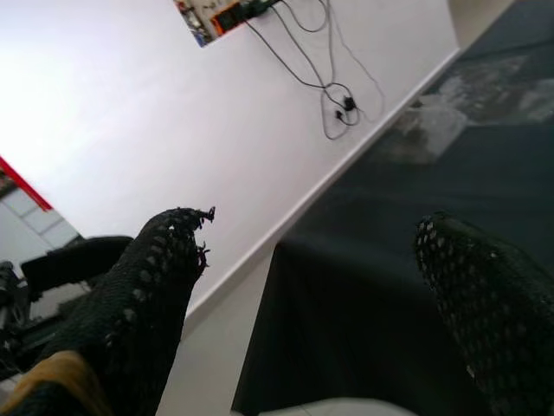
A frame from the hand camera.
> How far away from the viewer does the point at column 424, row 249 sit?
Looks like 3.7 inches.
> How far away from the viewer does the point at column 516, row 397 sit?
Looks like 2.7 inches.
> How far away from the viewer does the point at column 140, row 269 sit?
Looks like 2.8 inches.
> How far away from the viewer does the point at column 129, row 289 sit?
Looks like 2.6 inches.
> How far away from the viewer does the point at column 485, row 303 sit?
Looks like 2.8 inches.
